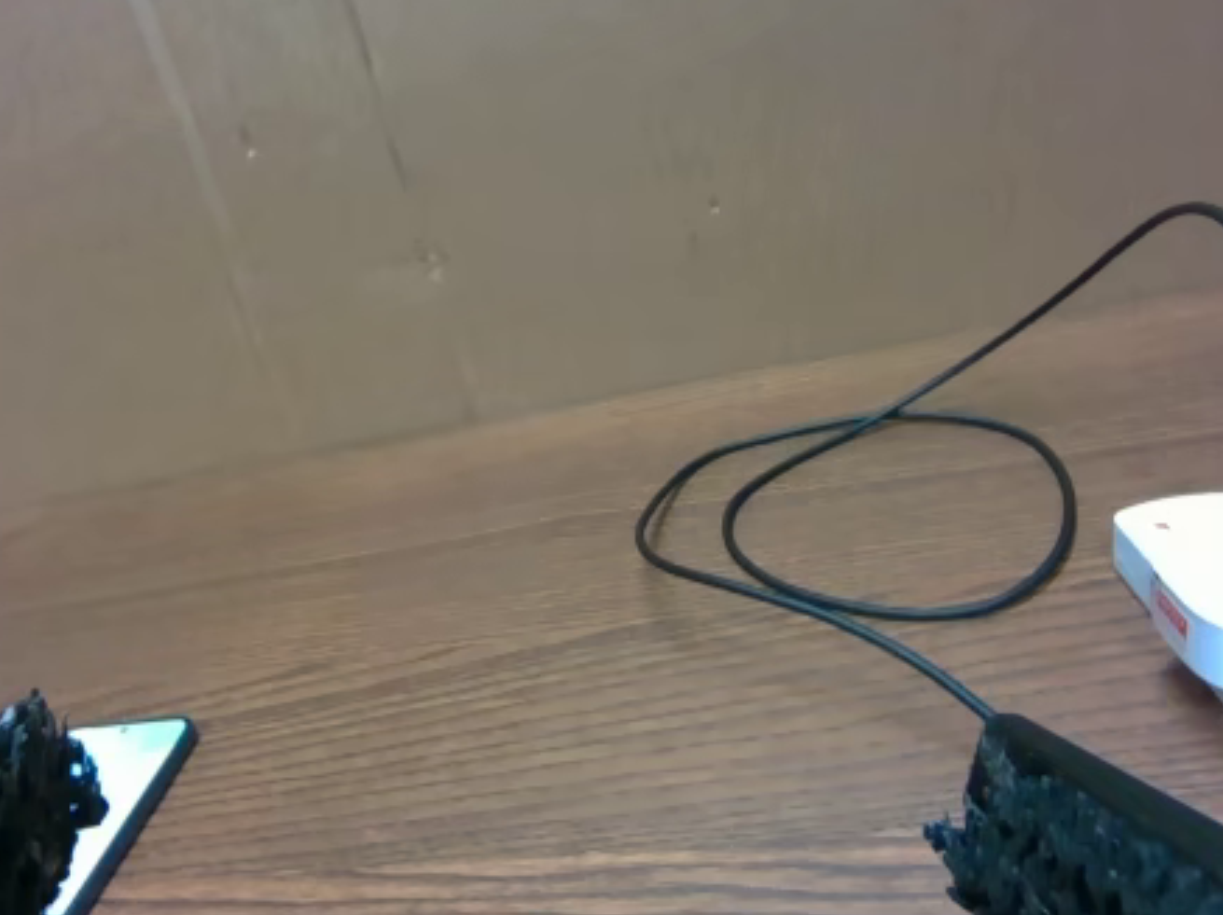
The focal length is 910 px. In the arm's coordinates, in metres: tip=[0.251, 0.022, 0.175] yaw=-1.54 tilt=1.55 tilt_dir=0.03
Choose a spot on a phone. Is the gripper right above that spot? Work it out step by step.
Phone: at (138, 751)
Where the gripper would land: below the image
Gap right in the image ≈ -0.230 m
Gap up in the image ≈ 0.231 m
Image right, in the arm's axes = (cos(yaw), sin(yaw)) = (cos(-1.54), sin(-1.54)) = (0.031, -1.000)
Image up, in the arm's axes = (-sin(yaw), cos(yaw)) = (1.000, 0.031)
Move = gap right · image right + gap up · image up = -0.230 · (0.031, -1.000) + 0.231 · (1.000, 0.031) = (0.224, 0.237) m
Goal = tip + move = (0.251, 0.022) + (0.224, 0.237) = (0.475, 0.259) m
Length of the move = √(0.224² + 0.237²) = 0.326 m
Lined up (within 0.02 m)? 0.326 ≥ 0.02, so no
